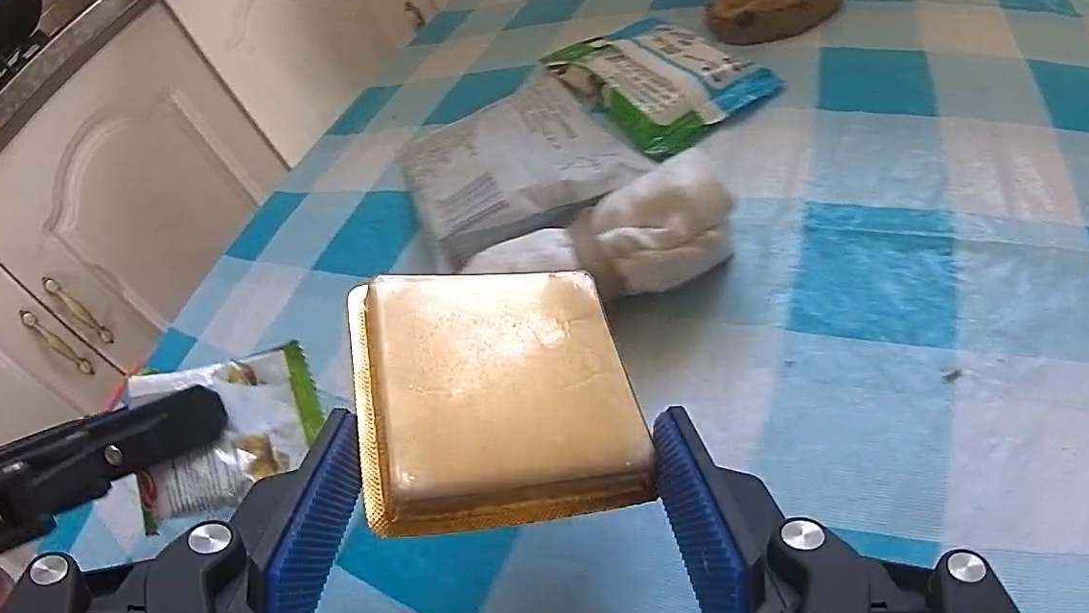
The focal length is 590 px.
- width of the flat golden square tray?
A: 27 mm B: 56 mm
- B
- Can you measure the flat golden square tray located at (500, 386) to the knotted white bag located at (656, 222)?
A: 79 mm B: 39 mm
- A
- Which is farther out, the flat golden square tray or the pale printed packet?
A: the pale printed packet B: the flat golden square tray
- A
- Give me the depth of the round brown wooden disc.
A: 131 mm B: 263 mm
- B
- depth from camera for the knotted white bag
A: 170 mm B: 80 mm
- A
